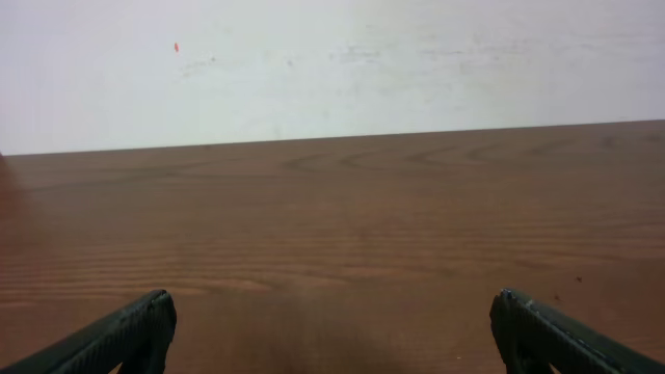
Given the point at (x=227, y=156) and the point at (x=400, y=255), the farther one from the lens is the point at (x=227, y=156).
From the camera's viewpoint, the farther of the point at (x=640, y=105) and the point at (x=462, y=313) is the point at (x=640, y=105).
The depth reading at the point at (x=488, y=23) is 52 centimeters.
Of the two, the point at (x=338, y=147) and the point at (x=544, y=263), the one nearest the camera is the point at (x=544, y=263).
